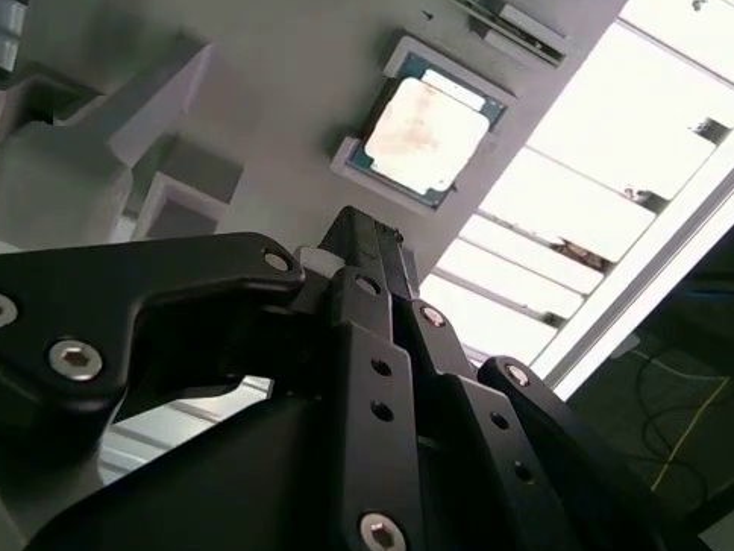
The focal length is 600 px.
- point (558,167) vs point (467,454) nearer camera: Point (467,454).
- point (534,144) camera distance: 283mm.
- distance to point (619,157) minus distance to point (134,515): 228mm.
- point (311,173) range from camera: 281mm.
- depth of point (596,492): 101mm.
